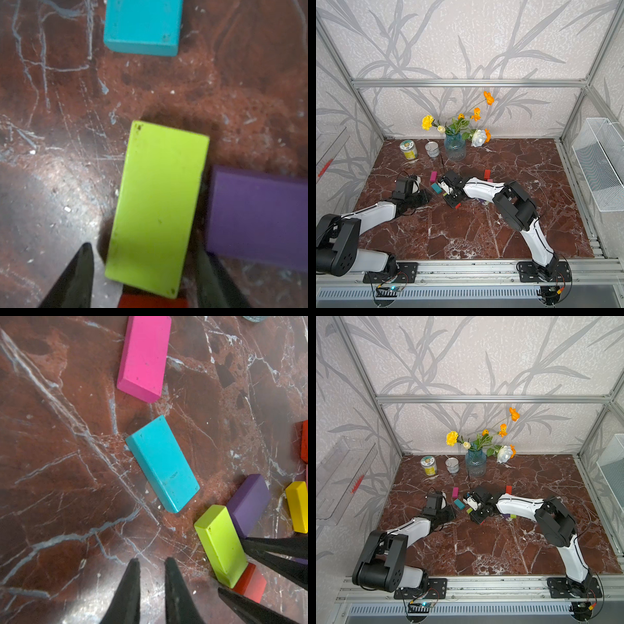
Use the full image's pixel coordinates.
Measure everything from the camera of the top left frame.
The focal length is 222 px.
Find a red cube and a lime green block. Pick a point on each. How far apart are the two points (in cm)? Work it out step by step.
Red cube: at (152, 307), depth ≈ 9.2 cm
Lime green block: at (158, 200), depth ≈ 8.4 cm
Gap across the image ≈ 4.4 cm
Depth gap = 9.2 - 8.4 = 0.8 cm
Straight-line distance = √(gap across the image² + depth gap²) = √(4.4² + 0.8²) = 4.5 cm
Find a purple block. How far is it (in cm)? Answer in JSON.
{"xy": [301, 224], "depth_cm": 7.8}
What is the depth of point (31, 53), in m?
0.106
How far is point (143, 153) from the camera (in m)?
0.084
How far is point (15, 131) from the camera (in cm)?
10.8
